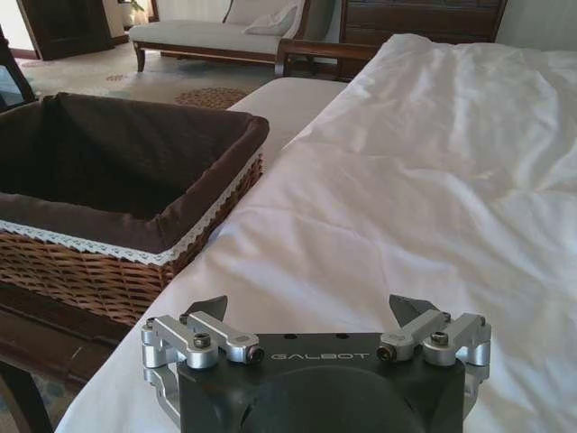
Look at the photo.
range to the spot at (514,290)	328 mm
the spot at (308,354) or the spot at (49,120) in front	the spot at (308,354)
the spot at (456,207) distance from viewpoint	428 mm
